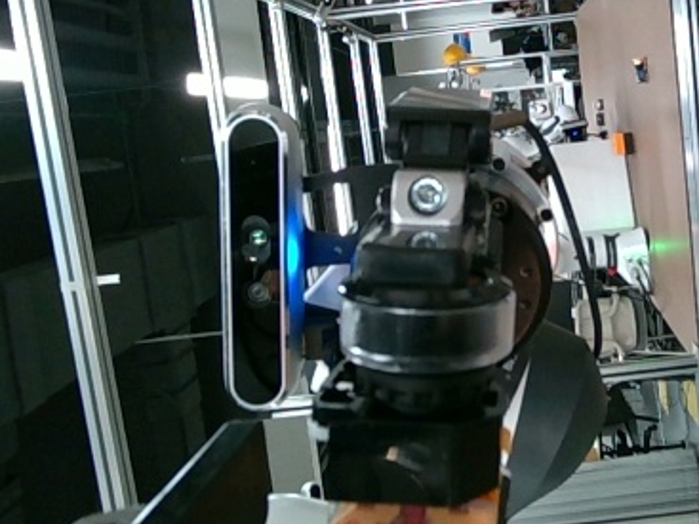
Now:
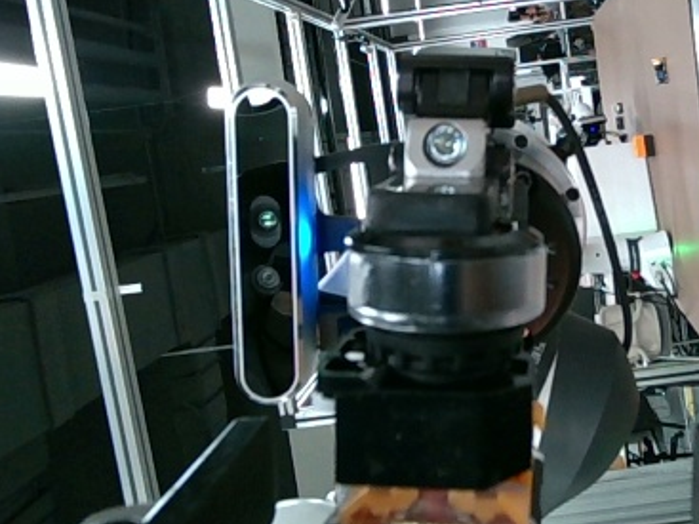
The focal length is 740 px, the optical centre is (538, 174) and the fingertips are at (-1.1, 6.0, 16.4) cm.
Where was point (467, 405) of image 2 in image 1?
[443, 435]
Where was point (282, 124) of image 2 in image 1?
[274, 149]
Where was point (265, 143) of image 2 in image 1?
[257, 167]
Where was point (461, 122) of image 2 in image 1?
[443, 174]
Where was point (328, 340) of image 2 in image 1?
[313, 350]
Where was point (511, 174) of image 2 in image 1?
[487, 217]
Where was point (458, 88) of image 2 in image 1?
[440, 140]
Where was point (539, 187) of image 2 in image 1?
[514, 213]
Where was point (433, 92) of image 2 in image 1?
[417, 143]
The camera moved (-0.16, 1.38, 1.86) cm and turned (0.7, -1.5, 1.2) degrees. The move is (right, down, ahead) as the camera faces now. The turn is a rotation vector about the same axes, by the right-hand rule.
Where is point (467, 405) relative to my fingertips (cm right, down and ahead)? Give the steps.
In image 1: (443, 435)
Lens distortion: small
With the camera's turn undone = (443, 435) rotated by (-0.7, 1.5, -1.2) degrees = (468, 446)
Parallax in y = 446 - 405 = 41 px
Pixels from centre = 446 - 174 = 272 px
Depth = (focal length * move down - pixels from centre * move ahead) / parallax = (740 * 1.38 - 272 * 1.86) / 41 = (1021.2 - 505.92) / 41 = 515.28 / 41 = 12.6 cm
Right of the camera = (x - centre x) * depth / focal length = (467 - 538) * 12.6 / 740 = -1.2 cm
Down from the camera = (y - centre y) * depth / focal length = (405 - 174) * 12.6 / 740 = 3.9 cm
From the fingertips = (right, down, depth) - fingertips = (-1.2, 3.9, 12.6) - (-1.1, 6.0, 16.4) = (-0.1, -2.1, -3.8) cm
If I closed now, would that point be between the fingertips? no
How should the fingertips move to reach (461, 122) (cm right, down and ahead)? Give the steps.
In image 1: (443, 174)
Lens distortion: small
With the camera's turn undone = (443, 174) rotated by (-0.7, 1.5, -1.2) degrees = (463, 185)
Parallax in y = 185 - 122 = 63 px
Pixels from centre = 185 - 174 = 11 px
Depth = (focal length * move down - pixels from centre * move ahead) / parallax = (740 * 1.38 - 11 * 1.86) / 63 = (1021.2 - 20.46) / 63 = 1000.74 / 63 = 15.9 cm
Right of the camera = (x - centre x) * depth / focal length = (461 - 538) * 15.9 / 740 = -1.7 cm
Down from the camera = (y - centre y) * depth / focal length = (122 - 174) * 15.9 / 740 = -1.1 cm
From the fingertips = (right, down, depth) - fingertips = (-1.7, -1.1, 15.9) - (-1.1, 6.0, 16.4) = (-0.6, -7.1, -0.5) cm
If I closed now, would that point be between the fingertips? no
